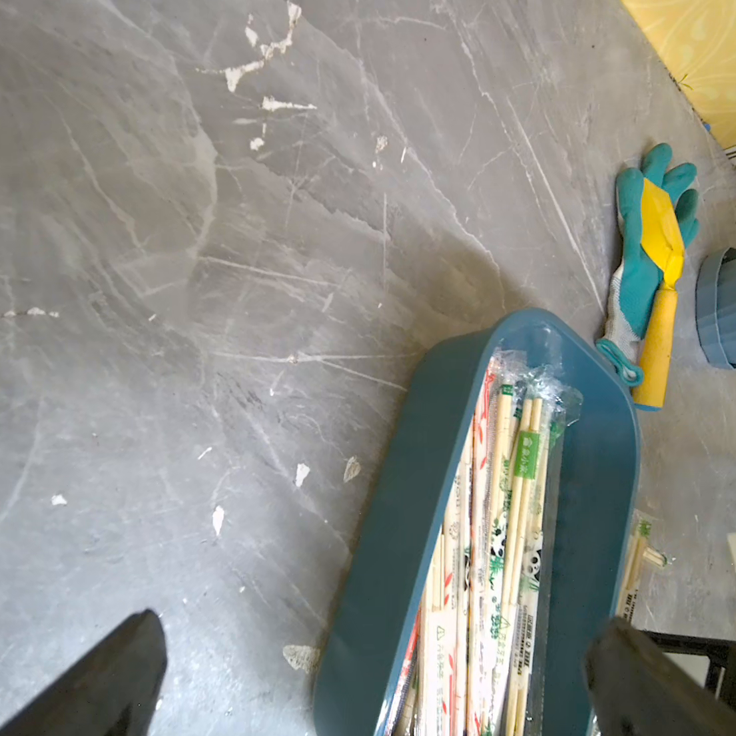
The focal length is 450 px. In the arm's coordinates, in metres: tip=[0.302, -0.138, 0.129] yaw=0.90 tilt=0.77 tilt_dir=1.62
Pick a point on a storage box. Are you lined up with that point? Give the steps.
Storage box: pixel (381, 554)
Going straight down, the gripper lands at: (202, 518)
Offset right in the image ≈ 0.073 m
Offset up in the image ≈ -0.020 m
Image right, in the arm's axes = (cos(yaw), sin(yaw)) = (cos(0.90), sin(0.90)) = (0.622, 0.783)
Image up, in the arm's axes = (-sin(yaw), cos(yaw)) = (-0.783, 0.622)
Move = offset right × image right + offset up × image up = 0.073 × (0.622, 0.783) + (-0.020) × (-0.783, 0.622) = (0.061, 0.045) m
Target = tip + move = (0.302, -0.138) + (0.061, 0.045) = (0.363, -0.093) m
Distance to move = √(0.061² + 0.045²) = 0.076 m
Lined up (within 0.02 m)? 0.076 ≥ 0.02, so no
